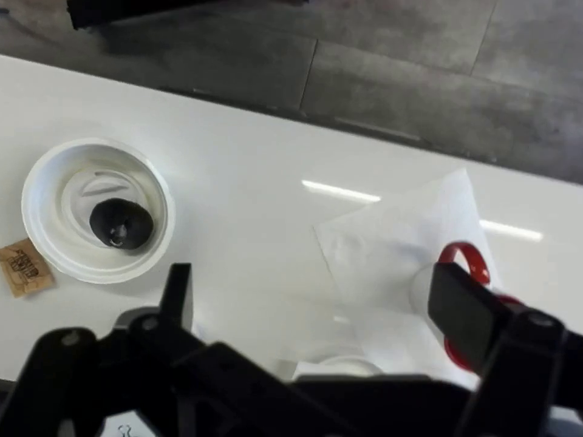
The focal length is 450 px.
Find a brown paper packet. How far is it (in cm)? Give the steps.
Location: (21, 261)
Edges: (14, 243), (35, 291)
Span in the image = √((35 − 14)² + (291 − 243)²) = 52 px
Actual span ≈ 6.1 cm
Distance = focal length × actual span / span in the image = 450 × 6.1 / 52 = 52.8 cm
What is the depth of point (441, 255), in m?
0.512
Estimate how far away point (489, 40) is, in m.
1.261
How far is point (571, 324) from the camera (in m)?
0.554
